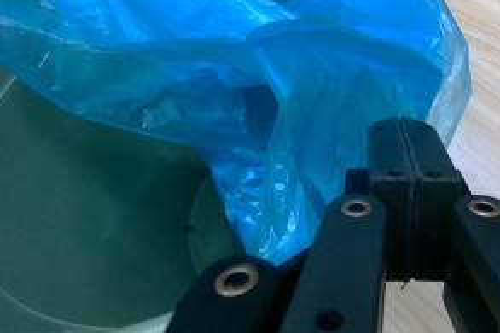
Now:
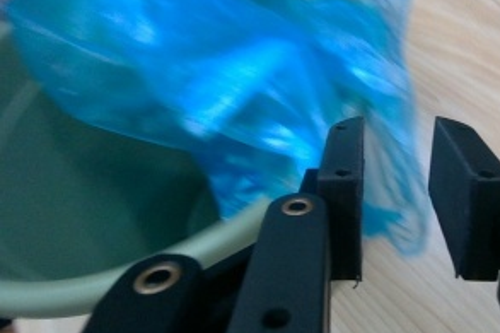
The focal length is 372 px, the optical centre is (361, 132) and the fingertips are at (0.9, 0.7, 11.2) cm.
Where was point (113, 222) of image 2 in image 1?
[104, 220]
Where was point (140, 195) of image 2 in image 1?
[133, 188]
